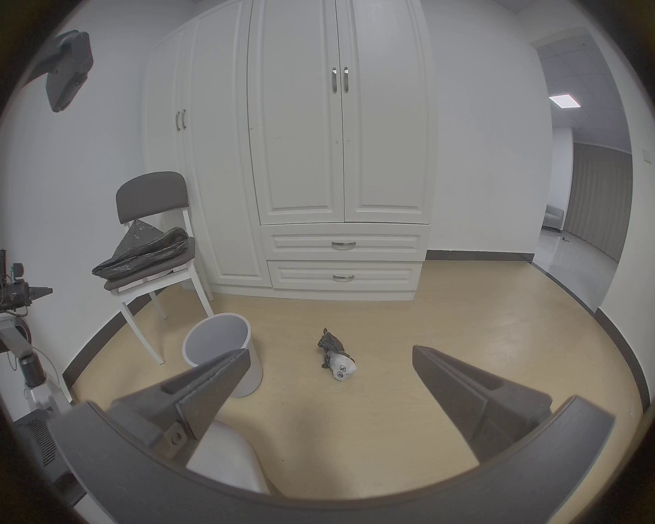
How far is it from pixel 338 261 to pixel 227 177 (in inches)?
26.40

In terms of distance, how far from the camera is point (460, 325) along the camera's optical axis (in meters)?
0.738

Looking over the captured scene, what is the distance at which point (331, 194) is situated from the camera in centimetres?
72.4

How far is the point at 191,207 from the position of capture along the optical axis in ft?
2.618

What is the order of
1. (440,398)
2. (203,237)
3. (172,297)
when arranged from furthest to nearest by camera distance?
(172,297)
(203,237)
(440,398)

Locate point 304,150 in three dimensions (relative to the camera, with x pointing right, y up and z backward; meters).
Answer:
(-0.094, 0.459, -0.648)

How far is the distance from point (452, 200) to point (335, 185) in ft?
3.381

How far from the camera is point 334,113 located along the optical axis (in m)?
0.568

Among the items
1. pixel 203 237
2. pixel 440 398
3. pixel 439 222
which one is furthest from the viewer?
pixel 439 222

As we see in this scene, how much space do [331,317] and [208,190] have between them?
0.900 m

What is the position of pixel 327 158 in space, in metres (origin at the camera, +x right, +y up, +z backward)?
(0.001, 0.422, -0.656)

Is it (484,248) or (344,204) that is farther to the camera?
(484,248)

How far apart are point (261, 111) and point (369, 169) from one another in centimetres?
52.7

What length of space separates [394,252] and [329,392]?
2.112 ft

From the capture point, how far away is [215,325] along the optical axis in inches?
21.58

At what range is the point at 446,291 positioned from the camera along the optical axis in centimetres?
99.2

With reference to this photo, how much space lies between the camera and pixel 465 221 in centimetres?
119.5

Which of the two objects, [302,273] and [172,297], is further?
[172,297]

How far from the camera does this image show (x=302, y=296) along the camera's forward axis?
39.38 inches

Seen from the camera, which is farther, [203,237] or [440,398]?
[203,237]

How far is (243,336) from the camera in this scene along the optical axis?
0.572m

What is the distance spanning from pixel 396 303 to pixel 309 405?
682 mm

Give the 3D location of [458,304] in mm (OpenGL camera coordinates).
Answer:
(763, -242, -873)
